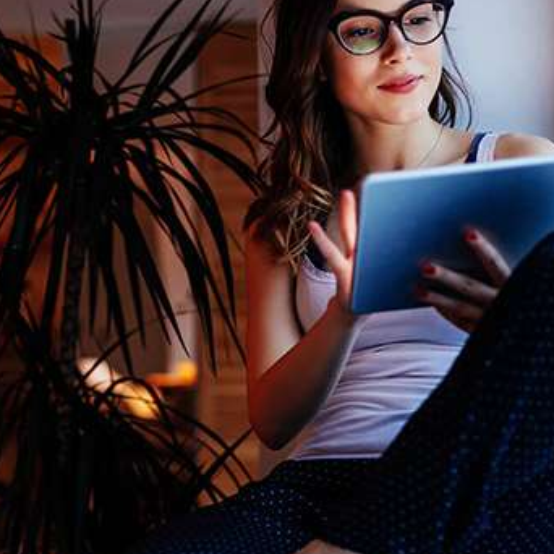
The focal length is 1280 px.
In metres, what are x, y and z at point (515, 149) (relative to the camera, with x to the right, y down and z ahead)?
(0.31, -0.16, 1.65)

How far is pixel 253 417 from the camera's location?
1.66 m

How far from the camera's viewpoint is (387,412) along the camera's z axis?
1.55 m

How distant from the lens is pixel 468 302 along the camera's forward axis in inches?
50.7

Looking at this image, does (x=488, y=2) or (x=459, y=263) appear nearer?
(x=459, y=263)

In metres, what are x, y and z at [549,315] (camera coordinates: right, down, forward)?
(0.23, 0.03, 1.08)

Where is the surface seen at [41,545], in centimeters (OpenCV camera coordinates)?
(-38, 43, 202)

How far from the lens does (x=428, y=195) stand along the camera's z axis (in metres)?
1.16

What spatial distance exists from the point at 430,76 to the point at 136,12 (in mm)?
4291

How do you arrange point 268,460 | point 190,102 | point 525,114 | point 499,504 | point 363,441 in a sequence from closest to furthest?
point 499,504 < point 363,441 < point 525,114 < point 268,460 < point 190,102

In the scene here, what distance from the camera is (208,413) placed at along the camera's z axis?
221 inches

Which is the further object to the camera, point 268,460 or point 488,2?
point 268,460

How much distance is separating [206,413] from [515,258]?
4.35 m

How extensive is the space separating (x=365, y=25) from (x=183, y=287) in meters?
4.31

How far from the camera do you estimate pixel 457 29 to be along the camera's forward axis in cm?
193

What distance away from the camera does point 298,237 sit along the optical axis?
1.69 m

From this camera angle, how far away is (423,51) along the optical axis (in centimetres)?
161

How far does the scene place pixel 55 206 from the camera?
1980mm

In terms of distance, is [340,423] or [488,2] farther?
[488,2]

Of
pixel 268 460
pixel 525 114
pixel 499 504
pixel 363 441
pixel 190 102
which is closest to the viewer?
pixel 499 504

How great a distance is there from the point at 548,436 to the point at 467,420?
3.1 inches

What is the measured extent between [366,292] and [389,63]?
0.42 metres

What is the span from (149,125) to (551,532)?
3.40 ft
